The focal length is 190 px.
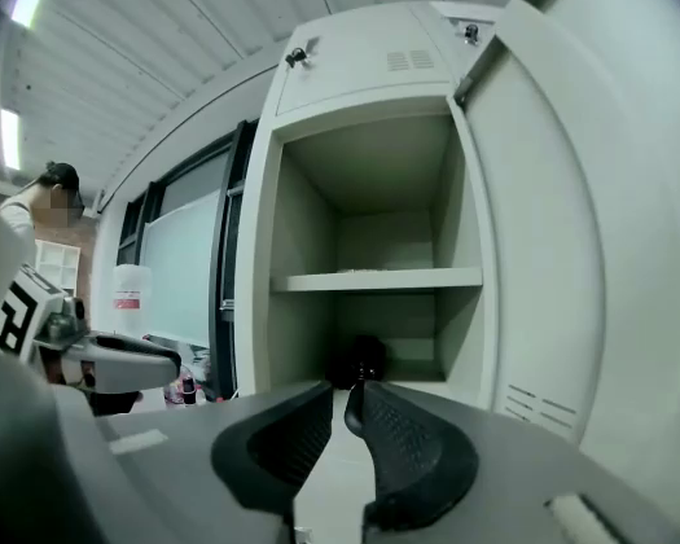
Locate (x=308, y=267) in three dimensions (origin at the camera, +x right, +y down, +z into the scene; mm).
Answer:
(-65, -10, 409)

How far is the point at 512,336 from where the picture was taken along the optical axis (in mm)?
127

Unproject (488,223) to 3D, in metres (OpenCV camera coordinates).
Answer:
(0.132, -0.045, 0.147)

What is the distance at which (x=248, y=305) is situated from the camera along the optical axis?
0.710ft

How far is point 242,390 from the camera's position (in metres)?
0.206

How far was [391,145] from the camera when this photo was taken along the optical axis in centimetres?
29.0

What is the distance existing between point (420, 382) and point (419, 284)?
0.284m

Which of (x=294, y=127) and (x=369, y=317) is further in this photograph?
(x=369, y=317)

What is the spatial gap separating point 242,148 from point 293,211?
1.481 meters

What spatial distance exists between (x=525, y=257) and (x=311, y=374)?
0.421 m

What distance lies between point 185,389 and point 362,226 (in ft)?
4.713

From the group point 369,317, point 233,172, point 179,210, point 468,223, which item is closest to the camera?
point 468,223

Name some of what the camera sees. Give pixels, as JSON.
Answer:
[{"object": "umbrella", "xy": [362, 356]}]

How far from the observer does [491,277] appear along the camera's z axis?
0.142m

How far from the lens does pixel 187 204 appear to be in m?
1.595

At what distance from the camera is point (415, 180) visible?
39.6cm

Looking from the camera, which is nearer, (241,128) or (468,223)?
(468,223)

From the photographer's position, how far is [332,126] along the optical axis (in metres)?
0.238
